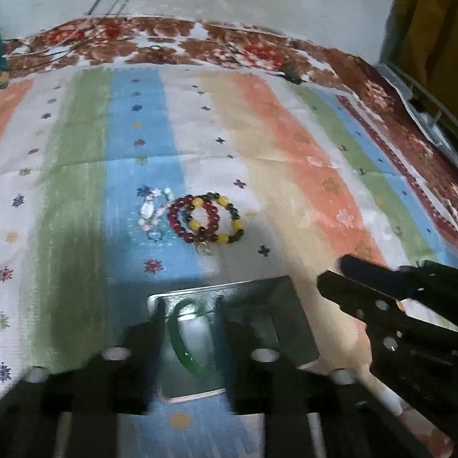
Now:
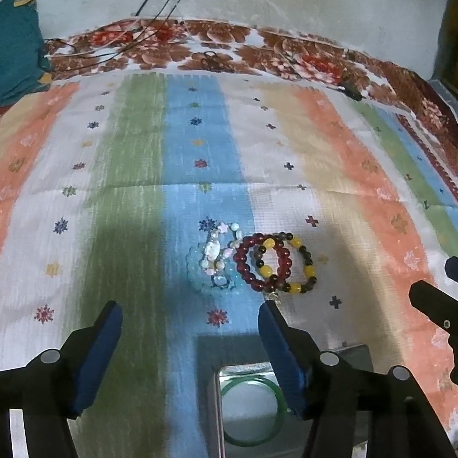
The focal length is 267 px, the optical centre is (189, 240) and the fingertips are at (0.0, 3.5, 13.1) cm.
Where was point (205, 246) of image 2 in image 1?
[140, 207]
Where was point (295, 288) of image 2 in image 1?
[223, 238]
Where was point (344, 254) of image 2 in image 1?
[271, 210]
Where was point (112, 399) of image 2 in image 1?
[62, 340]
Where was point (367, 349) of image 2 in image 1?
[291, 282]
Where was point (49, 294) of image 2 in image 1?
[8, 257]
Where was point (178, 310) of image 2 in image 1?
[118, 262]
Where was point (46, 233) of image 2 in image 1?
[5, 208]
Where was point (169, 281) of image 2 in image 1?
[110, 239]
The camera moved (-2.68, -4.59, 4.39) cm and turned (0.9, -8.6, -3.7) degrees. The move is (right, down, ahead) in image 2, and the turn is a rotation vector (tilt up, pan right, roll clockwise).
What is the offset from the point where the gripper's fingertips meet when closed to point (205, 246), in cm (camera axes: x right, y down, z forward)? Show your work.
Match in image 1: (140, 207)
Lens distortion: small
With the camera's turn undone = (140, 207) rotated by (-0.9, 8.6, 3.7) degrees = (183, 210)
Parallax in y = 210 - 246 = -36 px
Pixels from centre = 210 - 240 = -30 px
Depth = (focal length × move down - pixels from centre × move ahead) / parallax = (267 × (-4.59) - (-30) × 4.39) / (-36) = (-1225.53 - (-131.7)) / (-36) = -1093.83 / (-36) = 30.4 cm
Right of the camera = (x - centre x) × depth / focal length = (205 - 189) × 30.4 / 267 = 1.8 cm
Down from the camera = (y - centre y) × depth / focal length = (246 - 240) × 30.4 / 267 = 0.7 cm
Offset = (right, down, depth) - fingertips = (1.8, 0.7, 30.4) - (0.0, 3.5, 13.1) = (1.8, -2.8, 17.3) cm
Between the fingers? no
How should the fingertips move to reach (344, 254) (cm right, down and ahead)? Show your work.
Match in image 1: (271, 210)
Lens distortion: too large to triangulate
Estimated depth ≈ 30.7 cm
Right of the camera ≈ 20.3 cm
Down from the camera ≈ 1.9 cm
Offset = (right, down, depth) - fingertips = (20.3, 1.9, 30.7) - (0.0, 3.5, 13.1) = (20.3, -1.6, 17.6) cm
Between the fingers? no
